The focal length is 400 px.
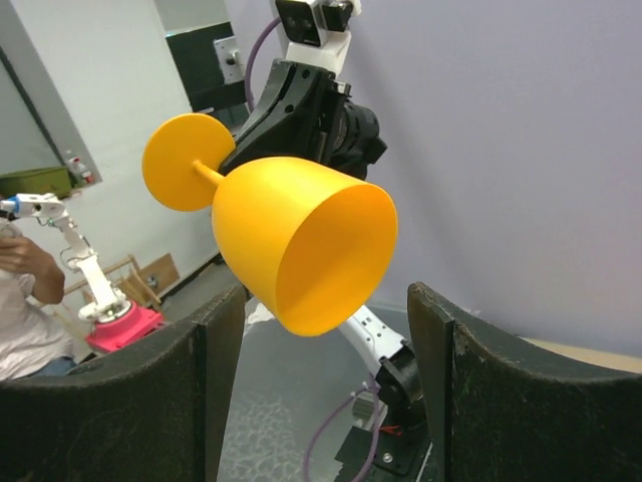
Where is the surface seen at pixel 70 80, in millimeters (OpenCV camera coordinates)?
(-1477, -949, 2232)

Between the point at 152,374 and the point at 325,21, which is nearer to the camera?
the point at 152,374

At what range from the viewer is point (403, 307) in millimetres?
934

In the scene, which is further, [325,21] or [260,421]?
[260,421]

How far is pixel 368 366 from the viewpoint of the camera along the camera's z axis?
62.3 centimetres

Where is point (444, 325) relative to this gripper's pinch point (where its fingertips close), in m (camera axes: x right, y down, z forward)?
(0.031, 0.004, -0.049)

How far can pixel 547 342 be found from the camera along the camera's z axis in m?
0.763

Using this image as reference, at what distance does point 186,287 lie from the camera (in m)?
2.996

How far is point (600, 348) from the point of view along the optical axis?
2.386ft

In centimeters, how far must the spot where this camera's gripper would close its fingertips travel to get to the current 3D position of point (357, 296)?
6.0

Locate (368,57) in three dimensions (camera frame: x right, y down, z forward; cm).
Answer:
(7.1, -33.0, 68.6)

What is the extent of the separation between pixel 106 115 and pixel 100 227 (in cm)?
69.3

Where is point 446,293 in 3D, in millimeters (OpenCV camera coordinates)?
(259, 103, 856)

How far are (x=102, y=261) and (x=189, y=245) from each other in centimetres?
66.9

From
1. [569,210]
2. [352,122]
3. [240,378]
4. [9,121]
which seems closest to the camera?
[352,122]

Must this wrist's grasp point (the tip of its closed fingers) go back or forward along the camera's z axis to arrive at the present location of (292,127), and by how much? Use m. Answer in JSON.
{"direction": "forward", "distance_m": 0.176}

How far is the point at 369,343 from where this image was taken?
0.606m

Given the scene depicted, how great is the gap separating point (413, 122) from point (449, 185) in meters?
0.133

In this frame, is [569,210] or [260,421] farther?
[260,421]

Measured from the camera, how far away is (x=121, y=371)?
0.222ft

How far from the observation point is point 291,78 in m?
0.332

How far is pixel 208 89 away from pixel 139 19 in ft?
6.237

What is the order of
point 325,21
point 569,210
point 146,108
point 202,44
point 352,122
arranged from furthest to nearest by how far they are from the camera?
point 146,108
point 202,44
point 569,210
point 352,122
point 325,21

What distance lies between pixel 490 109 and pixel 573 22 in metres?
0.151

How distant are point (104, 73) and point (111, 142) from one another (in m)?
0.408

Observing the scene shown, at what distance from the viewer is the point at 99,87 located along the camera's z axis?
237.2cm

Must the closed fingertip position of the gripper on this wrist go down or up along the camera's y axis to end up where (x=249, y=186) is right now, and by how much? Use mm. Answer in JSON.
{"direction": "up", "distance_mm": 46}
